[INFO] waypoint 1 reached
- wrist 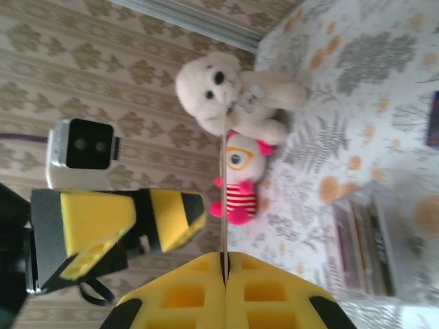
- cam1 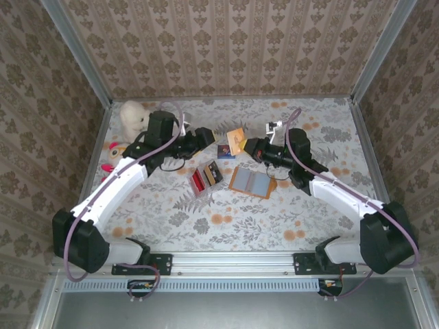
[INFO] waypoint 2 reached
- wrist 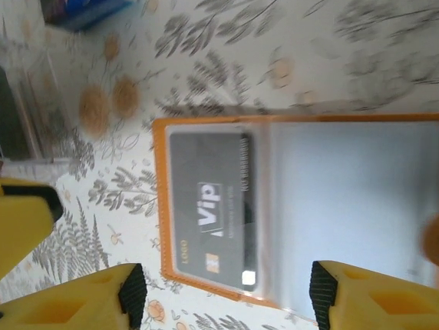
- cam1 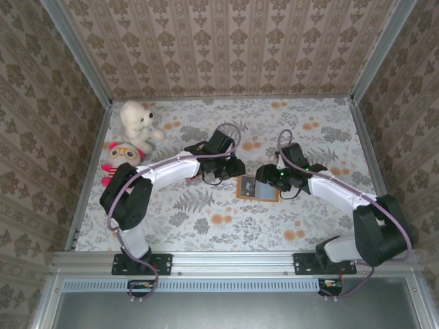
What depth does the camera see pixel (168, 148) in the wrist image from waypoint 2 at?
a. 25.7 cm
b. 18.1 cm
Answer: b
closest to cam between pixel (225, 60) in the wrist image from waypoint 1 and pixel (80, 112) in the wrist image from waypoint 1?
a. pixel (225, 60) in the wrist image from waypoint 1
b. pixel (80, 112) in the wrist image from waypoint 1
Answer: a
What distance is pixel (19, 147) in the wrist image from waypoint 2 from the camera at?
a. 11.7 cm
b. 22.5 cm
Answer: b
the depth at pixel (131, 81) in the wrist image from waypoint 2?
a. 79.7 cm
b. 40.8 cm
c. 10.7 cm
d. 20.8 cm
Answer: d
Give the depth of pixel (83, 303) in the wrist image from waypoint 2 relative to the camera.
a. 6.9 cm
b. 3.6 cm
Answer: a
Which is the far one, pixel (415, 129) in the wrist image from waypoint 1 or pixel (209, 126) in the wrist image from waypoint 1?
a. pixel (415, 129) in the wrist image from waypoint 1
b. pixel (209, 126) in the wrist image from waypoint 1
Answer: b
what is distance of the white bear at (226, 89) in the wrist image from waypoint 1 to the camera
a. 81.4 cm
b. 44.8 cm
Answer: b
